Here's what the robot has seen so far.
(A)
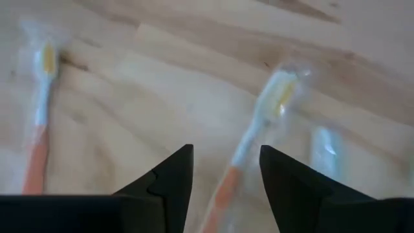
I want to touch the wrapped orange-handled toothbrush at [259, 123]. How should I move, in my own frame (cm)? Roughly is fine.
Shift 2 centimeters to the right, 1 centimeter up and 3 centimeters forward.
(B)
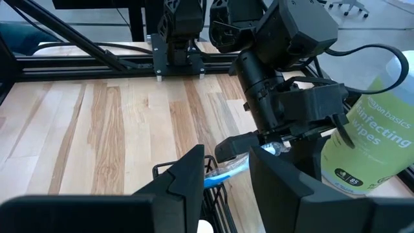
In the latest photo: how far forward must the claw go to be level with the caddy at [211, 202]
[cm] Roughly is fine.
15 centimeters more.
